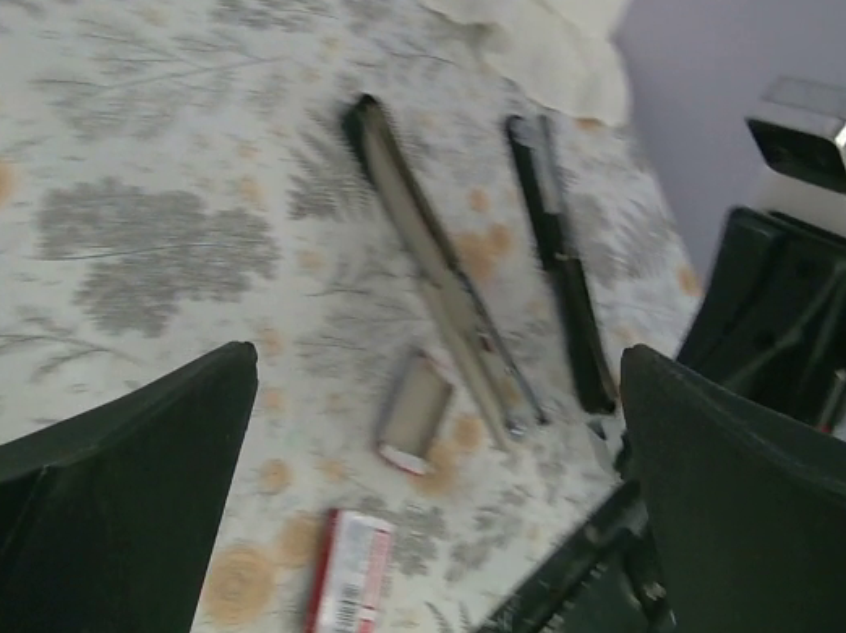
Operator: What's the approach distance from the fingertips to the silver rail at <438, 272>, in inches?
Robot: around 8.3in
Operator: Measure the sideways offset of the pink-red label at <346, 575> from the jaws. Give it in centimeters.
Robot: 5.4cm left
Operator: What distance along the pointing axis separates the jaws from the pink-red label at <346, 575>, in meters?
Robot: around 0.012m
